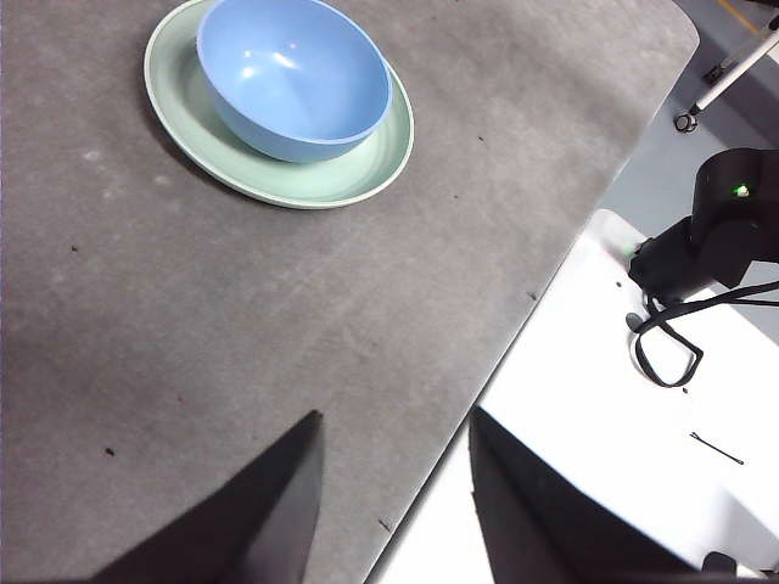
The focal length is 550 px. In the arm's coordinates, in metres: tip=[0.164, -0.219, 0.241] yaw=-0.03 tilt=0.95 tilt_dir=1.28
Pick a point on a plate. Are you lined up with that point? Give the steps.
Plate: pixel (366, 170)
Spot straight below the gripper: (265, 545)
Offset right in the image ~ 0.046 m
Offset up in the image ~ 0.270 m
Image right, in the arm's axes = (cos(yaw), sin(yaw)) = (cos(-0.03), sin(-0.03)) = (1.000, -0.030)
Image up, in the arm's axes = (-sin(yaw), cos(yaw)) = (0.030, 1.000)
Move = offset right * image right + offset up * image up = 0.046 * (1.000, -0.030) + 0.270 * (0.030, 1.000) = (0.054, 0.269) m
New position = tip + move = (0.164, -0.219) + (0.054, 0.269) = (0.218, 0.050) m
Length of the move = sqrt(0.054**2 + 0.269**2) = 0.274 m
Lined up (within 0.02 m)? 0.274 >= 0.02, so no
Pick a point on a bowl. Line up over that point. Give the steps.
Bowl: pixel (295, 74)
Spot straight below the gripper: (265, 545)
Offset right in the image ~ -0.020 m (measured in the arm's xy plane; from this camera angle, the point appears right of the landing spot)
Offset up in the image ~ 0.341 m
Image right, in the arm's axes = (cos(yaw), sin(yaw)) = (cos(-0.03), sin(-0.03)) = (1.000, -0.030)
Image up, in the arm's axes = (-sin(yaw), cos(yaw)) = (0.030, 1.000)
Move = offset right * image right + offset up * image up = -0.020 * (1.000, -0.030) + 0.341 * (0.030, 1.000) = (-0.010, 0.342) m
New position = tip + move = (0.164, -0.219) + (-0.010, 0.342) = (0.154, 0.123) m
Length of the move = sqrt((-0.010)**2 + 0.342**2) = 0.342 m
Lined up to begin with (within 0.02 m)? 0.342 >= 0.02, so no
